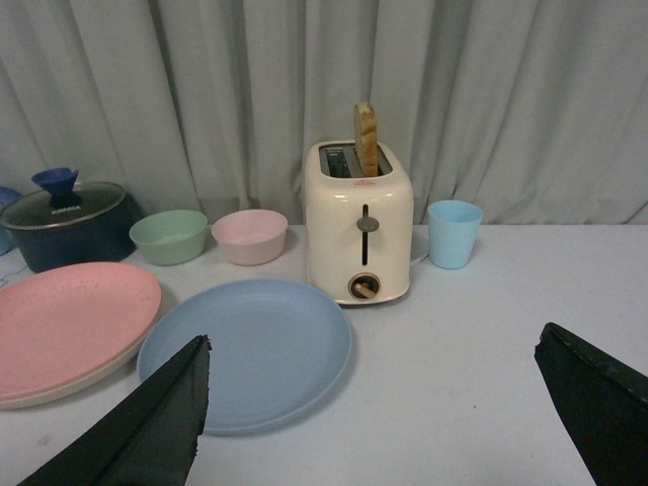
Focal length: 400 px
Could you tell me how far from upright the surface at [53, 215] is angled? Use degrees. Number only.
85
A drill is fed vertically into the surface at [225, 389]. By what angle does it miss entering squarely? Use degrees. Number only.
1
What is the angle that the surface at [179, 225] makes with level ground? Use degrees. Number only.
62
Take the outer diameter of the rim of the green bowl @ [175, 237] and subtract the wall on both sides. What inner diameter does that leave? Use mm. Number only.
105
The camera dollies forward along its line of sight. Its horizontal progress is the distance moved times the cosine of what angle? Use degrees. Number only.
30
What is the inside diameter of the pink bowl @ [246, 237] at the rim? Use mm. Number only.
104
